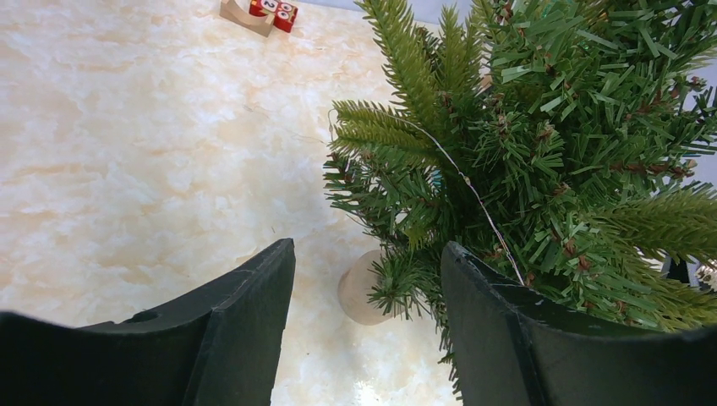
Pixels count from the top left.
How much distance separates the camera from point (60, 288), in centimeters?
Looks like 32.0 centimeters.
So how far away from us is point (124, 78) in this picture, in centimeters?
Somewhere near 44.1 centimeters.
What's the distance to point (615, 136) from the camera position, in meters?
Its depth is about 0.146 meters.
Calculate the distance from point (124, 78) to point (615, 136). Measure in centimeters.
Close to 50.8 centimeters.
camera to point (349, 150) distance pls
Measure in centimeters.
About 17.8 centimeters from the camera.
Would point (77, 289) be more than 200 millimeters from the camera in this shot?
yep
